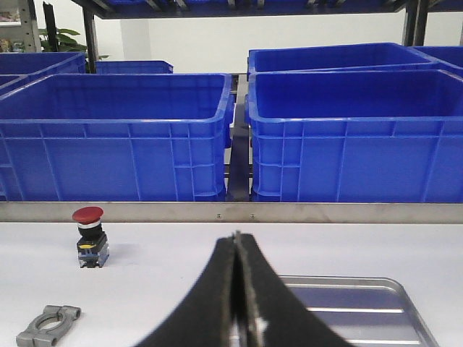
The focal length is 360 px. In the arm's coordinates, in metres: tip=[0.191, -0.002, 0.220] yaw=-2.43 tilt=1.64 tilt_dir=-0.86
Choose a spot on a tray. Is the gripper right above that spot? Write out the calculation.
Tray: at (354, 308)
Where the gripper would land: below the picture
Offset right in the picture: about 0.119 m
Offset up in the picture: about 0.231 m
Picture right, in the arm's axes = (cos(yaw), sin(yaw)) = (cos(-2.43), sin(-2.43)) = (-0.757, -0.653)
Picture up, in the arm's axes = (-sin(yaw), cos(yaw)) = (0.653, -0.757)
Move = offset right * picture right + offset up * picture up = 0.119 * (-0.757, -0.653) + 0.231 * (0.653, -0.757) = (0.061, -0.253) m
New position = tip + move = (0.191, -0.002) + (0.061, -0.253) = (0.252, -0.255) m
Distance to move = sqrt(0.061^2 + (-0.253)^2) = 0.260 m
Lined up (within 0.02 m)? 0.260 >= 0.02, so no
